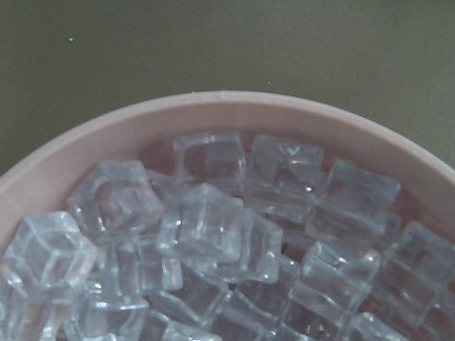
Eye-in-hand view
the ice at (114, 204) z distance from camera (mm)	164
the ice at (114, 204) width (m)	0.029
